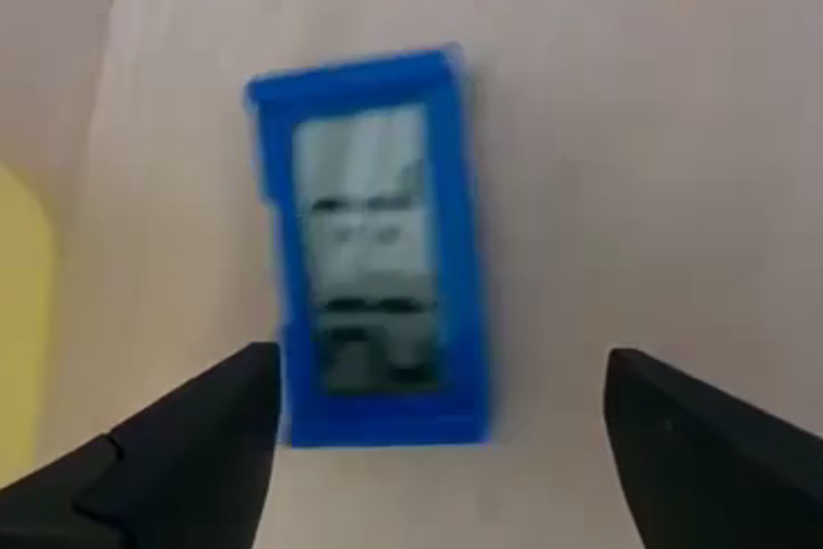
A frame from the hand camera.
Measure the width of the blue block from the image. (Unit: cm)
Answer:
3.2 cm.
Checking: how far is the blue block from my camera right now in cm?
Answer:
12.1 cm.
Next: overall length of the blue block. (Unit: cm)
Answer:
6.2 cm.
